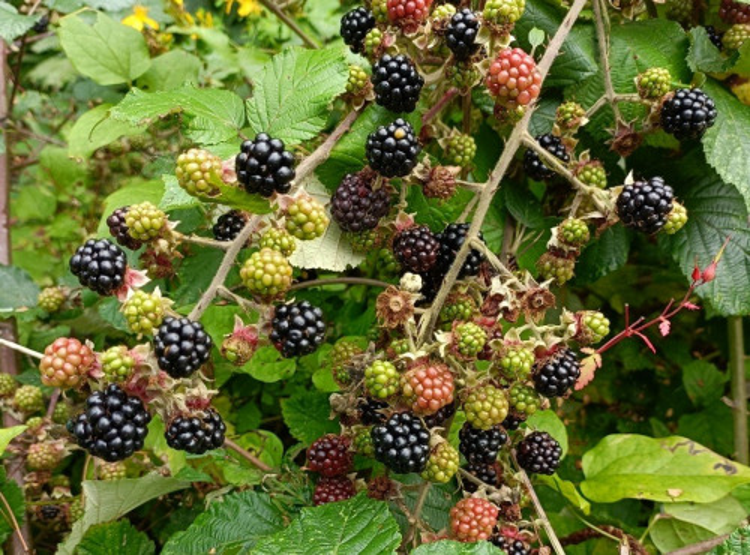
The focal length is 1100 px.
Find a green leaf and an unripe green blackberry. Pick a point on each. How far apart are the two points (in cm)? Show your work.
Green leaf: pixel (195, 108), depth ≈ 35.5 cm
Unripe green blackberry: pixel (266, 273), depth ≈ 29.1 cm
Difference in the image plane ≈ 6.1 cm
Depth difference = 35.5 - 29.1 = 6.4 cm
Distance = sqrt(difference in the image plane^2 + depth difference^2) = sqrt(6.1^2 + 6.4^2) = 8.8 cm
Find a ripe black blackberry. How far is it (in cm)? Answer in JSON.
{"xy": [111, 425], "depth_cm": 28.3}
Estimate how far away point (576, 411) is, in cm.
47.4
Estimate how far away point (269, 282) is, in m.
0.292
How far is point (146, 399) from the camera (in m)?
0.293
